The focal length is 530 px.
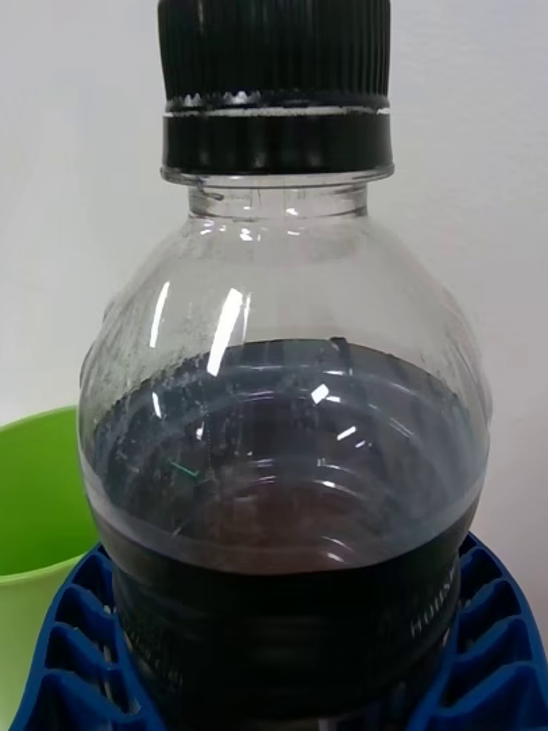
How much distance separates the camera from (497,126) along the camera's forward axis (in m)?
0.216

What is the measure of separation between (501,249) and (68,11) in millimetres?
298

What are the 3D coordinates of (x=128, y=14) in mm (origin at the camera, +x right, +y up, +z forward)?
(-84, 204, 300)

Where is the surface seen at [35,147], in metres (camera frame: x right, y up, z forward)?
(-0.183, 0.167, 0.403)

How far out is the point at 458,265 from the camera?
25.1cm

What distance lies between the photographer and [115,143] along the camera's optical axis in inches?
13.89

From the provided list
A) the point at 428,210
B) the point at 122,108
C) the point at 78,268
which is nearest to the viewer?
the point at 428,210

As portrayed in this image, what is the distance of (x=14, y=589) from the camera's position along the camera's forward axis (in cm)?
24.8

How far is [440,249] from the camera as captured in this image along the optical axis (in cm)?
25.3

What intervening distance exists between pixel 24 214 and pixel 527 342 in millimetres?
410

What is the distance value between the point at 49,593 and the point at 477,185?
0.890 ft

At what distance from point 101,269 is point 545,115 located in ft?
1.094

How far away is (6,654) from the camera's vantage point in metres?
0.274

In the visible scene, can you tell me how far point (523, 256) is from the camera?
0.233 metres

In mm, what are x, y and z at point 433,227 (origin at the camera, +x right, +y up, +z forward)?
(77, 66, 250)

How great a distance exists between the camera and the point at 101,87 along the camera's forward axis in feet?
1.100

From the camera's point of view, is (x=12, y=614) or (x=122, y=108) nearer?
(x=12, y=614)

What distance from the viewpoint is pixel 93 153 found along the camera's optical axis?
36.8 cm

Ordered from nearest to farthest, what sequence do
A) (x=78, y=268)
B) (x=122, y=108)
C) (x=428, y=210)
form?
1. (x=428, y=210)
2. (x=122, y=108)
3. (x=78, y=268)

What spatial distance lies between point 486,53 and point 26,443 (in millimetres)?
357

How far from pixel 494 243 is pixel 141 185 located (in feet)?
0.772

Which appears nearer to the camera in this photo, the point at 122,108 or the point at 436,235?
the point at 436,235
